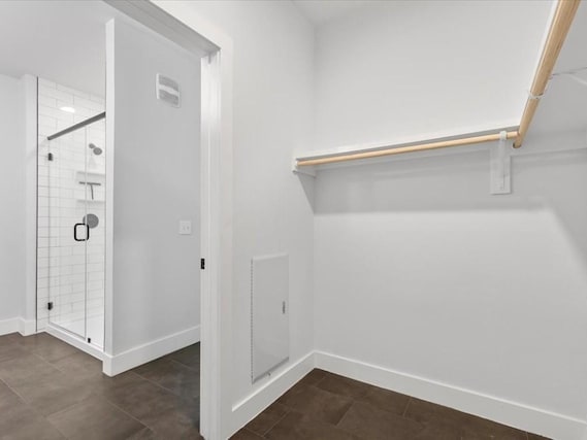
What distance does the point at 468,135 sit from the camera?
167 centimetres

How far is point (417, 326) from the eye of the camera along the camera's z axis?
6.53 ft

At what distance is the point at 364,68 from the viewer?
7.22 ft

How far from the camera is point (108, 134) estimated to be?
224 centimetres

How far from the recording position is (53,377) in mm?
2118

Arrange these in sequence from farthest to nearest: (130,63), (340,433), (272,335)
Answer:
(130,63) > (272,335) > (340,433)

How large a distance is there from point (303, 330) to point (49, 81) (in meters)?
3.60

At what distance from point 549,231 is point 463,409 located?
43.3 inches

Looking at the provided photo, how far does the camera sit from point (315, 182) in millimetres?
2386

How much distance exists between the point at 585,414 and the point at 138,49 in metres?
3.56

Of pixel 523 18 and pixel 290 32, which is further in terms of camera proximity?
pixel 290 32

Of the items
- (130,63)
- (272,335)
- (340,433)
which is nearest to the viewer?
(340,433)

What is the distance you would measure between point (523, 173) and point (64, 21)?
322 centimetres

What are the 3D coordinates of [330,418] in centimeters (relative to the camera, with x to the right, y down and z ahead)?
(20, 110, 172)

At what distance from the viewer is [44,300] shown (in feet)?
10.0

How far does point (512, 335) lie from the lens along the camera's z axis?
5.68 feet

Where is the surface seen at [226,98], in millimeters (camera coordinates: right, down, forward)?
(-340, -614, 1551)

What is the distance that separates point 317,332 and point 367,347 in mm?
393

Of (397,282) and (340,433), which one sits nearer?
(340,433)

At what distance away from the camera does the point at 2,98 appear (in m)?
3.01

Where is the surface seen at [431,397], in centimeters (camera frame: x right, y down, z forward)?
(83, 108, 192)

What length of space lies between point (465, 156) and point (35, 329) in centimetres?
405
